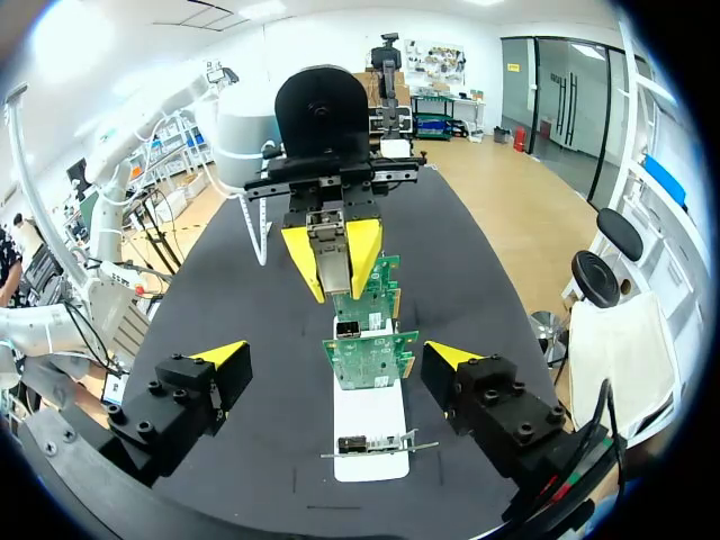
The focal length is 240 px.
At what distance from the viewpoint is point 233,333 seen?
331 mm

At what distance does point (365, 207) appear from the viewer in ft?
0.453

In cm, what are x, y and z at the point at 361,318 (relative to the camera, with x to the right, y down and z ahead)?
(1.9, 6.5, 26.9)

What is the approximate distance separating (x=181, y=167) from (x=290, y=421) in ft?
16.526

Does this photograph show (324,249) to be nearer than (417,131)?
Yes

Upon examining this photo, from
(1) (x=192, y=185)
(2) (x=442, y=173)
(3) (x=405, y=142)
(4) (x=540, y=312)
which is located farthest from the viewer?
(1) (x=192, y=185)

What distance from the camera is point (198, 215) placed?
233.9cm

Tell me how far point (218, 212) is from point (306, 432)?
634 millimetres

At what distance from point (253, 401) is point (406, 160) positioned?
0.317m

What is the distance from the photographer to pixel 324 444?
207mm

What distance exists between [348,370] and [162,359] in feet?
1.126

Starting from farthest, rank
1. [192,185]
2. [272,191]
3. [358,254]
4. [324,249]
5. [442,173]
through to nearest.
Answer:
[192,185]
[442,173]
[272,191]
[358,254]
[324,249]

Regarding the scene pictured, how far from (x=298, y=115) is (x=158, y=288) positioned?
2.096m

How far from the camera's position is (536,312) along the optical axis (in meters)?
1.012

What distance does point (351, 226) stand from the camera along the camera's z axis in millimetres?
129

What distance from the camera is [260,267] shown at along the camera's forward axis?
436 millimetres

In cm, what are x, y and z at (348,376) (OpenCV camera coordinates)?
(0.3, 10.3, 19.8)

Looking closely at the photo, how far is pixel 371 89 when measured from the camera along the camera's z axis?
8.561ft

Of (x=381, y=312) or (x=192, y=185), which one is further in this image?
(x=192, y=185)

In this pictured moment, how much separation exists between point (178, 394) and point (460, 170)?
9.449ft

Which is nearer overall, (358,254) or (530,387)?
(358,254)

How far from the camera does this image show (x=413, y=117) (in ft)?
9.926

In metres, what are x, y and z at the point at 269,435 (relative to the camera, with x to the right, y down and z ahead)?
(-0.089, 0.206, 0.215)
